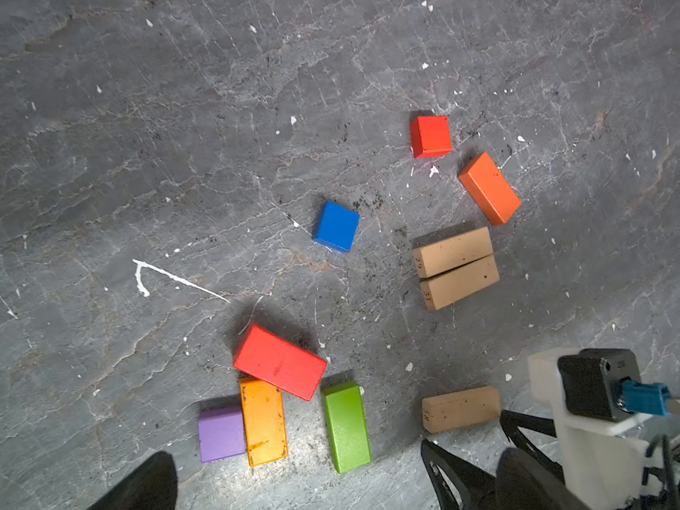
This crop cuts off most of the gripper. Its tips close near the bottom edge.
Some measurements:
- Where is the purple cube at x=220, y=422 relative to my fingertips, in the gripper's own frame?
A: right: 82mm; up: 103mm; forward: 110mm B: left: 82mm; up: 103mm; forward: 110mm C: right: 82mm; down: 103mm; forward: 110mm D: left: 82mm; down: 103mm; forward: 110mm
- D
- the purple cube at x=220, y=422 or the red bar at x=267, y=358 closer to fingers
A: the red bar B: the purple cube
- A
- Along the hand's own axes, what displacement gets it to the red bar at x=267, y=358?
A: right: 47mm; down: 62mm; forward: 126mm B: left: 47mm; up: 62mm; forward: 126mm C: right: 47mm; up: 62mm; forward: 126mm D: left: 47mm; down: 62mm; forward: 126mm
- D
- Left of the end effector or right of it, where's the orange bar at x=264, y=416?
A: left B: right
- A
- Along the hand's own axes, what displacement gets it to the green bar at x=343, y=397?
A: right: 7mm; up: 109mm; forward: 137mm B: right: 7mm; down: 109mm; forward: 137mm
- B
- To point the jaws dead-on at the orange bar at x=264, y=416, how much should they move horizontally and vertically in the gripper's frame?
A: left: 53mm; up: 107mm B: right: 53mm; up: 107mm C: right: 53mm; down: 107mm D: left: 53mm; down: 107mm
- D
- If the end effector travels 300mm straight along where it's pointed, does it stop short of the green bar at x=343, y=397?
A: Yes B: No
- B
